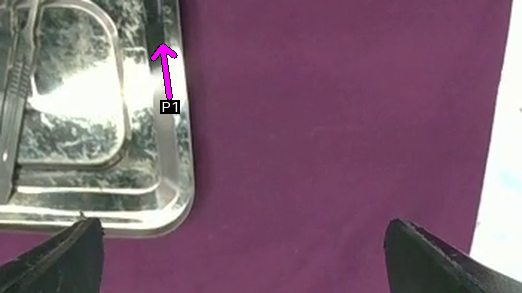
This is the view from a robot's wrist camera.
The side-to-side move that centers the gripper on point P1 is 41 millimeters left.
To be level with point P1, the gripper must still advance 143 millimeters.
